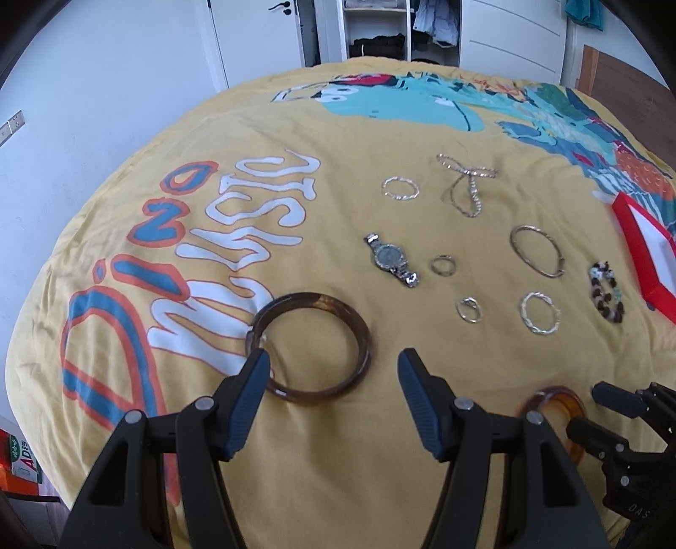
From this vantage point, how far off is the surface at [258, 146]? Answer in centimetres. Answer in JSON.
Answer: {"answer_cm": 32.3}
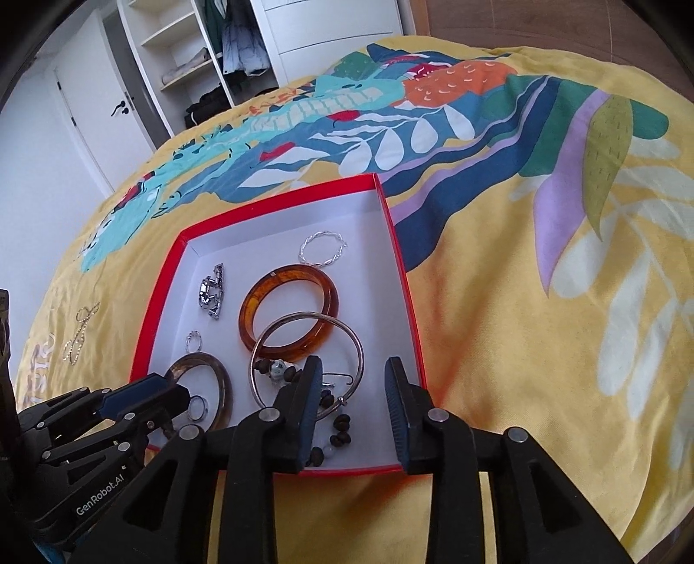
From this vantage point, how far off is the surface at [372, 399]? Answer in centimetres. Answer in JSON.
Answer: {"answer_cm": 13.9}
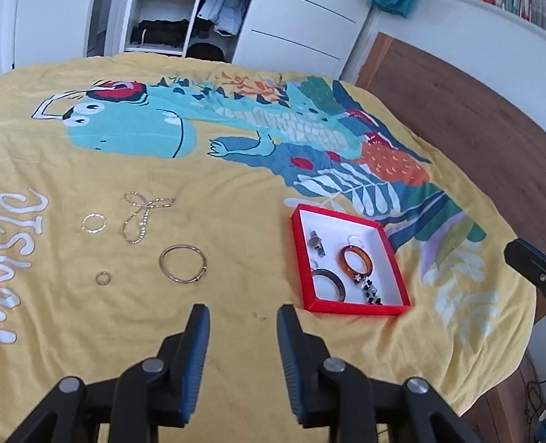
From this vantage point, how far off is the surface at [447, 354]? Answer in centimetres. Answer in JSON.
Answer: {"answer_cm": 43.6}
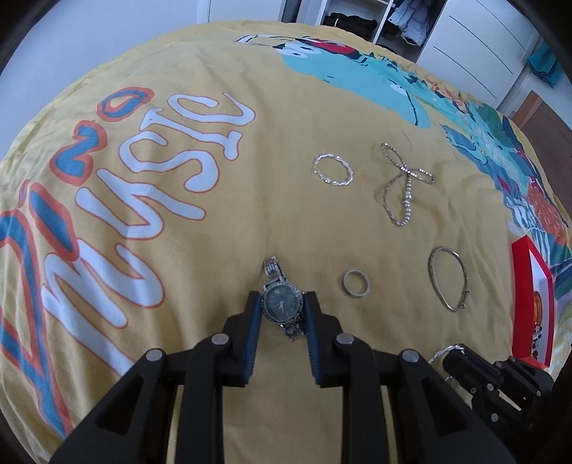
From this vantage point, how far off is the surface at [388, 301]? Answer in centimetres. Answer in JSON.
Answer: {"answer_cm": 14.5}
